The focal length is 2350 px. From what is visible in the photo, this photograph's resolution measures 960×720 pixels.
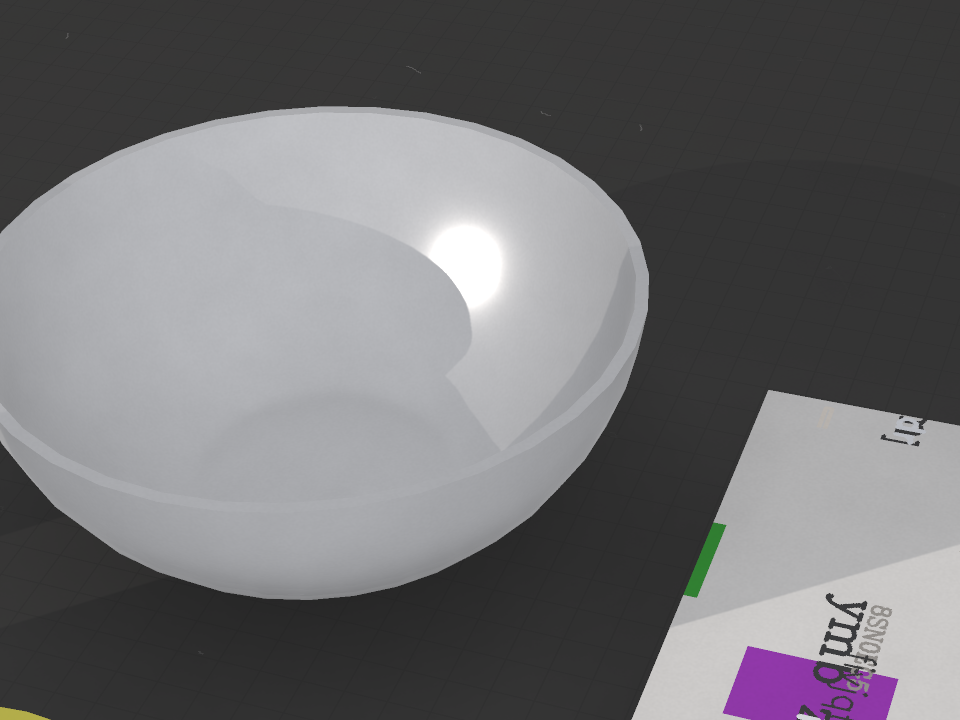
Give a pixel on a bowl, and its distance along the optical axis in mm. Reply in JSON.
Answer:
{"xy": [314, 344], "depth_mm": 607}

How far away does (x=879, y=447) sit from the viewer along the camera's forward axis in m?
0.536

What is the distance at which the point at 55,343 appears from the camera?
0.572 meters

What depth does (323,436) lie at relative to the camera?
0.585 m

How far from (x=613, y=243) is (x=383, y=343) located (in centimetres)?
7.7

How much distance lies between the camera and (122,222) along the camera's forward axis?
0.591 m

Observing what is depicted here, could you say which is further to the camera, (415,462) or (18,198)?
(18,198)

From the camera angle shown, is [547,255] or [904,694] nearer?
[904,694]

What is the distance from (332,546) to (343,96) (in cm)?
26.3

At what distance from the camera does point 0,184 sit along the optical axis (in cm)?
68.9

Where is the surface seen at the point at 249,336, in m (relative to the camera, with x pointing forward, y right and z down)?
(0.606, -0.059, -0.006)

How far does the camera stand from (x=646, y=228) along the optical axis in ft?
2.164

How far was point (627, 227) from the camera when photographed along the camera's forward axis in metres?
0.554

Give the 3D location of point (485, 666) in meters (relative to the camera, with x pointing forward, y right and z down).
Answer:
(0.525, 0.001, 0.068)

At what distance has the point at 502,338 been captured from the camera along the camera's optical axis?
592 millimetres

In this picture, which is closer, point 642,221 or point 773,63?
point 642,221

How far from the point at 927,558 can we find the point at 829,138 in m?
0.216

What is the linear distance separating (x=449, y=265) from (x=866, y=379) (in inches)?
4.36
